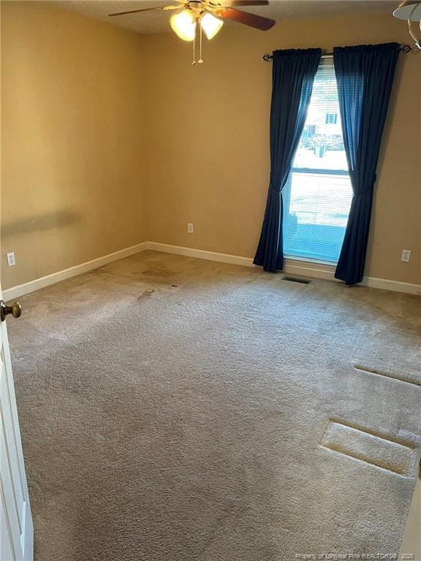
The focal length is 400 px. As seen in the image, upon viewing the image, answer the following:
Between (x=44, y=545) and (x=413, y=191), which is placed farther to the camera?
(x=413, y=191)

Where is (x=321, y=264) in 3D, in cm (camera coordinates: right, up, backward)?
(118, 17, -424)

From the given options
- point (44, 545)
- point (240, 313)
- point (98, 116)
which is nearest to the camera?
point (44, 545)

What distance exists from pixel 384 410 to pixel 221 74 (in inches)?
140

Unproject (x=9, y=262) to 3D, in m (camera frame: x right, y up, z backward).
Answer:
(-1.80, 0.16, -3.57)

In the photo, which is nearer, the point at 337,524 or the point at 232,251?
the point at 337,524

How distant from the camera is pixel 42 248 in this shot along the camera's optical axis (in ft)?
12.7

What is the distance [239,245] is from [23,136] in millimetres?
2434

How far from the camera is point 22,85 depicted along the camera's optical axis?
11.1 ft

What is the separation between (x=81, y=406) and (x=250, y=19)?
2.49m

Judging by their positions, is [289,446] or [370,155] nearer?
[289,446]

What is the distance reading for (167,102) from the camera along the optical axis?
15.0 feet

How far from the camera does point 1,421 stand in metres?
1.08

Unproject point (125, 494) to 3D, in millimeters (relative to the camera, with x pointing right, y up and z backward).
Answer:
(-366, -920, -1717)

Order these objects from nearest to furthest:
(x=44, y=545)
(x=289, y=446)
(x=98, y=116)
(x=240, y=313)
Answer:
(x=44, y=545), (x=289, y=446), (x=240, y=313), (x=98, y=116)

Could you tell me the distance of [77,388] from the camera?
2.40 m

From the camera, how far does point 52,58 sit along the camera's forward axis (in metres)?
3.57

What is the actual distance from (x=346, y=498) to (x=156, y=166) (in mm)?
4129

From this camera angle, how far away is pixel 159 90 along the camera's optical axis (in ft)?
15.0

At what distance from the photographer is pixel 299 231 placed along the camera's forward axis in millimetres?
4285

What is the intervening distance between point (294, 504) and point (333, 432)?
1.68 ft

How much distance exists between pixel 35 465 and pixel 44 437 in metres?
0.18

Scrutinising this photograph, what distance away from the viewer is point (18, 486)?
131 centimetres
